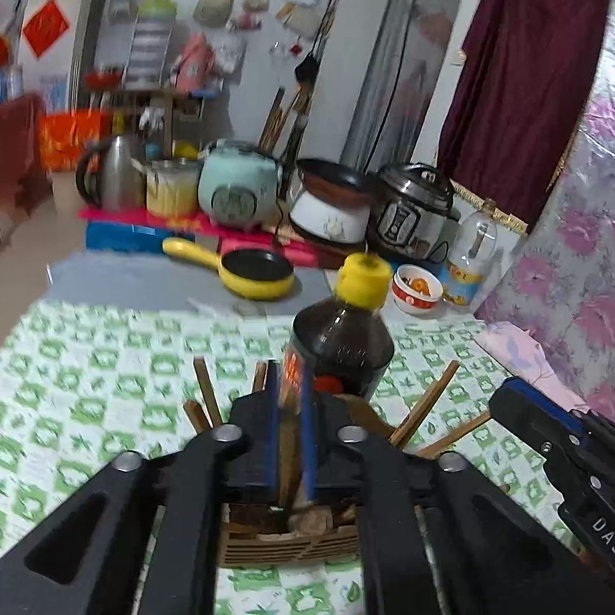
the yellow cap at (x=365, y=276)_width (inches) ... 1.3
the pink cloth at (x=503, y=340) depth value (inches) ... 23.2
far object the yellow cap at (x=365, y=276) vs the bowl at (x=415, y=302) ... bowl
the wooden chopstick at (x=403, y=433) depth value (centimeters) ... 21.4
